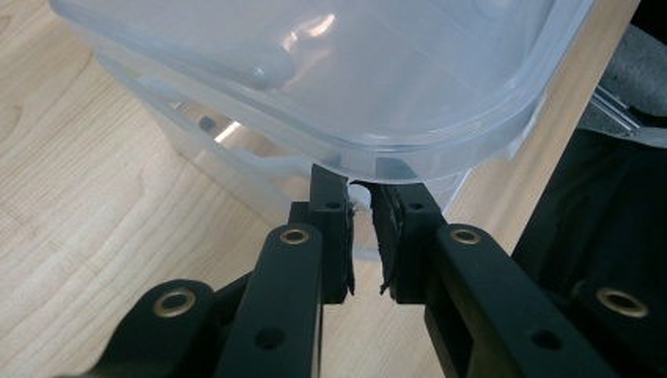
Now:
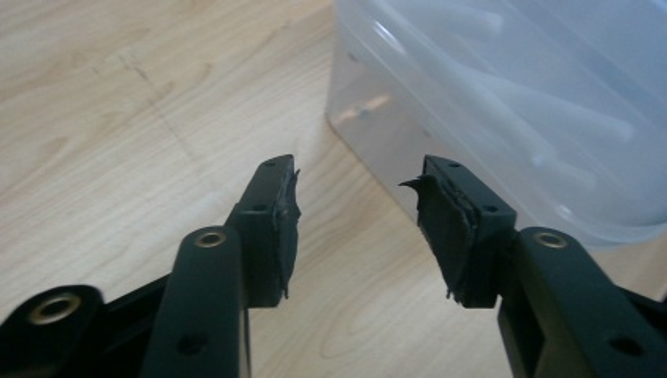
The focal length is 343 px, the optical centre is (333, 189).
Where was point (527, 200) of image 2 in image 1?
hidden
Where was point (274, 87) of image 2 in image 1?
[104, 118]
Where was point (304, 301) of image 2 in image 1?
hidden
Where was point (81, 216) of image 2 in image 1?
out of view
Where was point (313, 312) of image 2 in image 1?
hidden
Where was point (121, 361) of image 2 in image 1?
on the gripper
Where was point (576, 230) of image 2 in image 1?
[364, 251]
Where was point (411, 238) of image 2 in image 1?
hidden
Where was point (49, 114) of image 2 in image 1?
out of view
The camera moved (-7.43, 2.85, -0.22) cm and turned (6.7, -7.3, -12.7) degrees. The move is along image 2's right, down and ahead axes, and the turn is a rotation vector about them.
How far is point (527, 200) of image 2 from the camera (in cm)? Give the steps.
Match in image 1: hidden, so can't triangulate
Depth by eye ≈ 14.3 cm
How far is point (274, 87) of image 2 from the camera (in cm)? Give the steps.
Match in image 1: (104, 118)
Lens distortion: small
Corrected for the turn = (104, 118) rotated by (-6.7, 7.3, 12.7) degrees = (181, 123)
Shift in x = 181 - 274 = -93 px
Pixels from centre = 181 - 333 = -152 px
Depth = (focal length × move right - pixels from centre × move ahead) / shift = (343 × (-7.43) - (-152) × (-0.22)) / (-93) = (-2548.49 - 33.44) / (-93) = -2581.93 / (-93) = 27.8 cm
